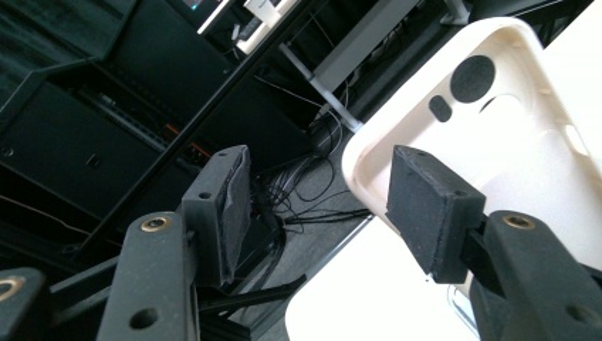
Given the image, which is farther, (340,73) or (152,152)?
(340,73)

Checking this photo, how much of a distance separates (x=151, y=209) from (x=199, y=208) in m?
1.236

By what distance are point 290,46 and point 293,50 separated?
0.049m

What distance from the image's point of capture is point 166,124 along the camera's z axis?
158.9cm

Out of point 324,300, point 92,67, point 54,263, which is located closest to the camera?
point 324,300

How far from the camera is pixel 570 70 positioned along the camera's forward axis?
0.276m

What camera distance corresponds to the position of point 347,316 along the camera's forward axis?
0.279 m

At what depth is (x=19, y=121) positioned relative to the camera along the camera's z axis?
98.1cm

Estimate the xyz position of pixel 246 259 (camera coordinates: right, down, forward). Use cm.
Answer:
(-24.0, 40.6, 139.4)

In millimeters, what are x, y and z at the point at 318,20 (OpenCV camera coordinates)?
(96, -734, 1508)

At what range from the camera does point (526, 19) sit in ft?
2.213

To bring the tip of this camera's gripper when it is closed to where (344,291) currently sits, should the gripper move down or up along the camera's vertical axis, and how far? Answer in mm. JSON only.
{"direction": "down", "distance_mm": 113}

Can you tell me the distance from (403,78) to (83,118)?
1.417 meters

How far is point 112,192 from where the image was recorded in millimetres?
1112

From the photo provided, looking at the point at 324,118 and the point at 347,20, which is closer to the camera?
the point at 347,20

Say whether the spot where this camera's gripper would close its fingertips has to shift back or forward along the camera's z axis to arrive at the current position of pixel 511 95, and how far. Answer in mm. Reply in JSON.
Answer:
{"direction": "forward", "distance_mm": 32}

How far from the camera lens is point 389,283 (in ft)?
0.873

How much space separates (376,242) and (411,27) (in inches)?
74.17

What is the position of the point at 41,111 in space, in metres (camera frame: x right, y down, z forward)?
(-0.852, -0.193, 1.009)

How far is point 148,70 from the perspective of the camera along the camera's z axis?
54.84 inches

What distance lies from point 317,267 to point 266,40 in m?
0.860

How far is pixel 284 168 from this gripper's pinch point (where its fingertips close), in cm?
171.8

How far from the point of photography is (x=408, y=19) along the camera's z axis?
1916mm

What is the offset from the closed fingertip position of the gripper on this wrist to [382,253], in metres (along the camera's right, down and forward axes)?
(0.069, 0.074, 0.182)

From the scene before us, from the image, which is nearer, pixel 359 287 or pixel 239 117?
pixel 359 287

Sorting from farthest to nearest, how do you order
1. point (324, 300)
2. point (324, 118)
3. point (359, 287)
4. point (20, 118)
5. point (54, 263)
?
point (324, 118)
point (20, 118)
point (54, 263)
point (324, 300)
point (359, 287)

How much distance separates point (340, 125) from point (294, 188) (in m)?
0.431
